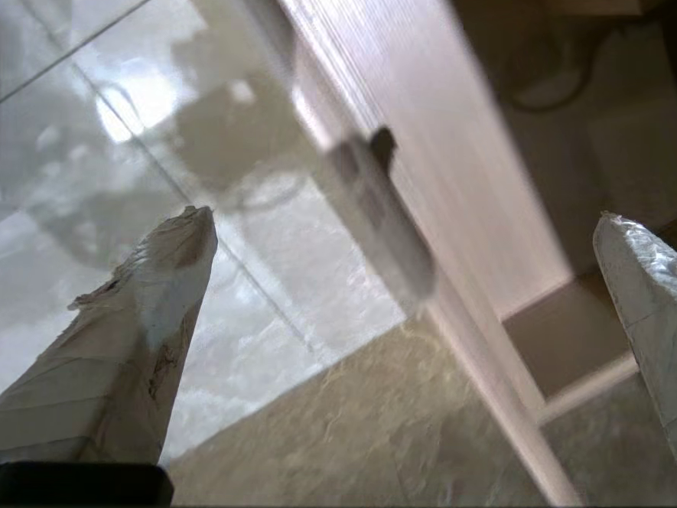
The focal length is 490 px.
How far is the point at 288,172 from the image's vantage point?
0.68 metres

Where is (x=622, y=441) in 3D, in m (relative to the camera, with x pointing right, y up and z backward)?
(0.278, -0.183, -0.467)

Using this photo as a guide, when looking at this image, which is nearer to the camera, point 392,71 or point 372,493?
point 392,71

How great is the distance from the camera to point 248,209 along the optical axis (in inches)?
27.57

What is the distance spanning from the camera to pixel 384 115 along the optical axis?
16.84 inches

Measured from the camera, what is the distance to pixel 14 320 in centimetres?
73.1

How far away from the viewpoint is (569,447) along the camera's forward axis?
1.631 feet

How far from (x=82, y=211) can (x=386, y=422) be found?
0.49 meters

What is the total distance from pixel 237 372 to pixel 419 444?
332mm

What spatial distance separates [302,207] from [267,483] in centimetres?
40.0

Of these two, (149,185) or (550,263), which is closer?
(550,263)

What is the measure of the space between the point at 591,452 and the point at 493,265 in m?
0.21

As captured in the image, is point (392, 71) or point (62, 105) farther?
point (62, 105)

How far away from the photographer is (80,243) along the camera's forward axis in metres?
0.70

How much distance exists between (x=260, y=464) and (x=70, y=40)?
616mm

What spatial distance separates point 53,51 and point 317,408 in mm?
584

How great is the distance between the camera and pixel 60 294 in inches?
28.52

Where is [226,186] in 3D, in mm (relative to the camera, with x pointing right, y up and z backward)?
(-149, 91, -681)

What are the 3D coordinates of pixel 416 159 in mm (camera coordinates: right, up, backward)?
(71, 85, -447)

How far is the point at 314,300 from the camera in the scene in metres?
0.78

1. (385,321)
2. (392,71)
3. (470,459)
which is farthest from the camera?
(385,321)

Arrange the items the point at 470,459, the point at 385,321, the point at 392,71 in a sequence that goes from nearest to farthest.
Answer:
the point at 392,71 < the point at 470,459 < the point at 385,321

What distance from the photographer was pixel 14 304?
0.72 m
